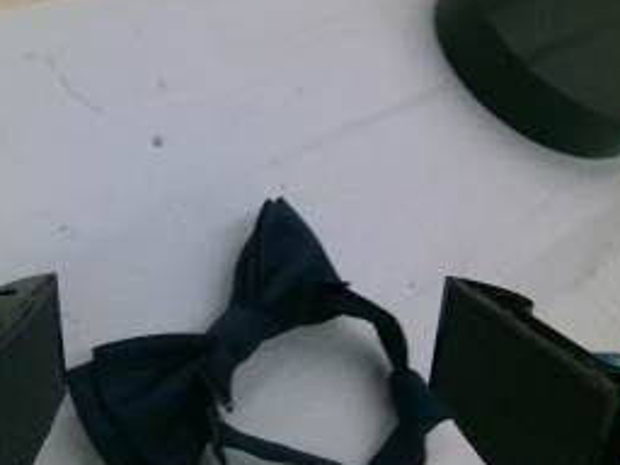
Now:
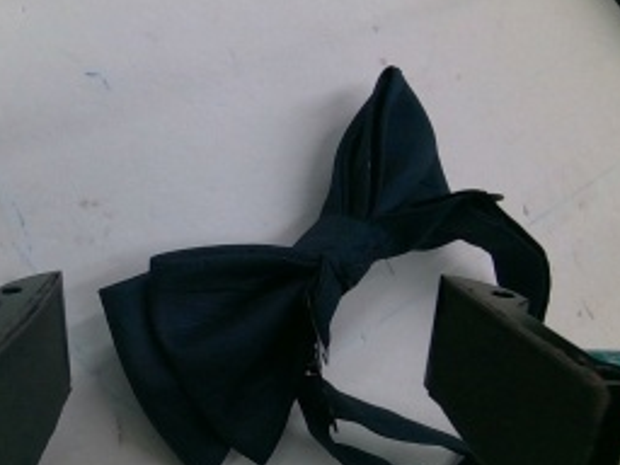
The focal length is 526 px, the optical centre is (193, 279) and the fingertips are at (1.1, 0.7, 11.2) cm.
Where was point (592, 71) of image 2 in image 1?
[468, 168]
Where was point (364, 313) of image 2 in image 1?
[272, 375]
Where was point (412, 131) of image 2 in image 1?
[291, 241]
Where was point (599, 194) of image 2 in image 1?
[480, 265]
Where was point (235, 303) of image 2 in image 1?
[156, 375]
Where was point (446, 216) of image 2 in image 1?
[313, 301]
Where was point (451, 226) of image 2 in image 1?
[326, 306]
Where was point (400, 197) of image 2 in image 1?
[281, 289]
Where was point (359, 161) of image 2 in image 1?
[248, 266]
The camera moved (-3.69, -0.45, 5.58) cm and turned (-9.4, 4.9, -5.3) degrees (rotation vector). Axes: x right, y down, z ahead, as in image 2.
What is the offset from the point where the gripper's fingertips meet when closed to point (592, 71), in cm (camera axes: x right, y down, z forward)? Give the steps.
Same point in image 1: (468, 168)
Lens distortion: small
Corrected for the turn = (468, 168) rotated by (9.4, -4.9, 5.3) degrees = (437, 105)
Disparity in x = 437 − 592 = -155 px
Pixels from centre = 437 − 193 = 244 px
Depth = (focal length × move right − pixels from centre × move ahead) / disparity = (526 × (-3.69) − 244 × 5.58) / (-155) = (-1940.94 − 1361.52) / (-155) = -3302.46 / (-155) = 21.3 cm
Right of the camera ≈ 16.3 cm
Down from the camera ≈ -8.5 cm
Offset = (right, down, depth) − fingertips = (16.3, -8.5, 21.3) − (1.1, 0.7, 11.2) = (15.2, -9.2, 10.1) cm
If I closed now, would that point be between the fingertips? no
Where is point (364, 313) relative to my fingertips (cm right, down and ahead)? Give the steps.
Same point in image 1: (272, 375)
Lens distortion: small
Corrected for the turn = (272, 375) rotated by (9.4, -4.9, 5.3) degrees = (220, 292)
Disparity in x = 220 − 364 = -144 px
Pixels from centre = 220 − 193 = 27 px
Depth = (focal length × move right − pixels from centre × move ahead) / disparity = (526 × (-3.69) − 27 × 5.58) / (-144) = (-1940.94 − 150.66) / (-144) = -2091.6 / (-144) = 14.5 cm
Right of the camera = (x − centre x) × depth / focal length = (364 − 193) × 14.5 / 526 = 4.7 cm
Down from the camera = (y − centre y) × depth / focal length = (313 − 279) × 14.5 / 526 = 0.9 cm
Offset = (right, down, depth) − fingertips = (4.7, 0.9, 14.5) − (1.1, 0.7, 11.2) = (3.6, 0.2, 3.3) cm
If I closed now, would that point be between the fingertips? no
